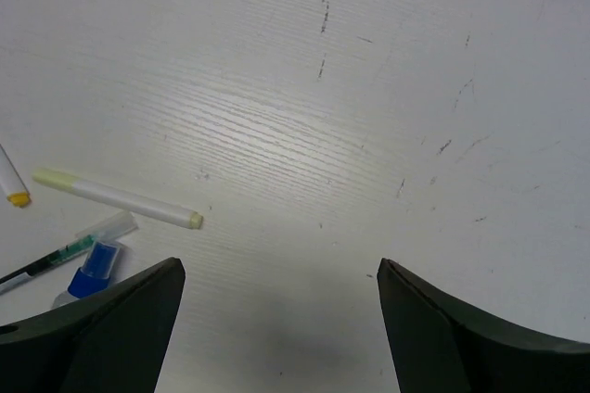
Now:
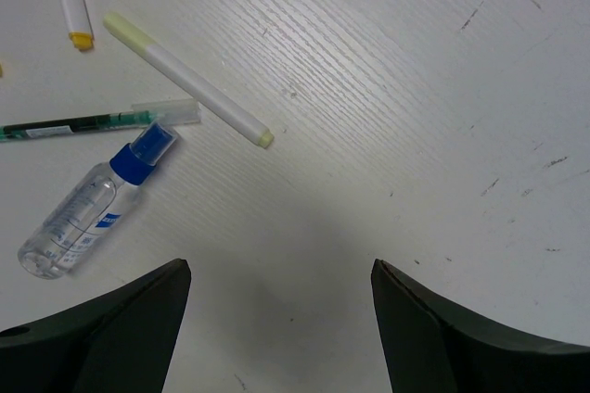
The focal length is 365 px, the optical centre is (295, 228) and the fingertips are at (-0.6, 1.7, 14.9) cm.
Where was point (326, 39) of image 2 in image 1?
[216, 124]
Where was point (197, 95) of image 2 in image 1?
[126, 206]
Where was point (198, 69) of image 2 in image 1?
[121, 186]
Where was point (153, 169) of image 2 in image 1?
[108, 281]
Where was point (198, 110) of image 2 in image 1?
[133, 218]
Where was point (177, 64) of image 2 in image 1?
[103, 188]
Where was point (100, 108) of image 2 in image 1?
[49, 248]
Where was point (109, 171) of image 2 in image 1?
[70, 297]
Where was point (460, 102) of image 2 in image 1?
[343, 131]
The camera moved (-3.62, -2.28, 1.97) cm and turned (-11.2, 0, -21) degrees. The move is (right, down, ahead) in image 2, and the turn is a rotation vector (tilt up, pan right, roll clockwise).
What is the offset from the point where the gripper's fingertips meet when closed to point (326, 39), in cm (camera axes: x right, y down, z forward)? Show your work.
In image 1: (216, 124)
Lens distortion: small
With the camera's turn undone = (216, 124) rotated by (11.2, 0, 21) degrees = (269, 19)
Parallax in x = 269 - 326 = -57 px
Pixels from centre = 269 - 295 = -26 px
Depth = (focal length * move right - pixels from centre * move ahead) / parallax = (365 * (-3.62) - (-26) * 1.97) / (-57) = (-1321.3 - (-51.22)) / (-57) = -1270.08 / (-57) = 22.3 cm
Right of the camera ~ 1.9 cm
Down from the camera ~ -11.7 cm
Offset = (right, down, depth) - fingertips = (1.9, -11.7, 22.3) - (-0.6, 1.7, 14.9) = (2.5, -13.4, 7.4) cm
Would the fingertips close on that exact spot? no
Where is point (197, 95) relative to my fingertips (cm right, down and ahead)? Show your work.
In image 1: (126, 206)
Lens distortion: small
With the camera's turn undone = (126, 206) rotated by (11.2, 0, 21) degrees = (151, 71)
Parallax in x = 151 - 197 = -46 px
Pixels from centre = 151 - 295 = -144 px
Depth = (focal length * move right - pixels from centre * move ahead) / parallax = (365 * (-3.62) - (-144) * 1.97) / (-46) = (-1321.3 - (-283.68)) / (-46) = -1037.62 / (-46) = 22.6 cm
Right of the camera = (x - centre x) * depth / focal length = (197 - 295) * 22.6 / 365 = -6.1 cm
Down from the camera = (y - centre y) * depth / focal length = (95 - 228) * 22.6 / 365 = -8.2 cm
Offset = (right, down, depth) - fingertips = (-6.1, -8.2, 22.6) - (-0.6, 1.7, 14.9) = (-5.5, -9.9, 7.7) cm
Would the fingertips close on that exact spot? no
